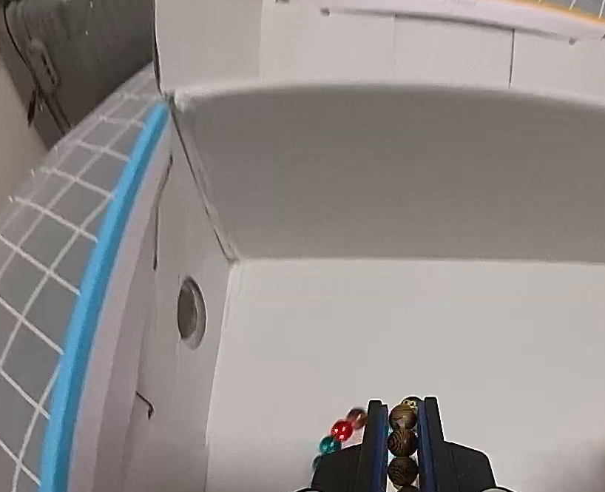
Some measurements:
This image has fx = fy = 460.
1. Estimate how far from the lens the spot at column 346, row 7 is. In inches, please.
The depth of the spot at column 346, row 7 is 14.3 inches.
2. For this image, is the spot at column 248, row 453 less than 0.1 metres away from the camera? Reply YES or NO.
NO
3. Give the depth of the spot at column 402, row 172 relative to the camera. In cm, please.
Looking through the camera, the spot at column 402, row 172 is about 20.6 centimetres away.
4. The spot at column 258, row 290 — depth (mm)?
The distance between the lens and the spot at column 258, row 290 is 257 millimetres.
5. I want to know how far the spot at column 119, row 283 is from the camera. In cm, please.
The range from the camera to the spot at column 119, row 283 is 14.0 centimetres.
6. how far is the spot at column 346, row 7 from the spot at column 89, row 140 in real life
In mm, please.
The spot at column 89, row 140 and the spot at column 346, row 7 are 252 millimetres apart.
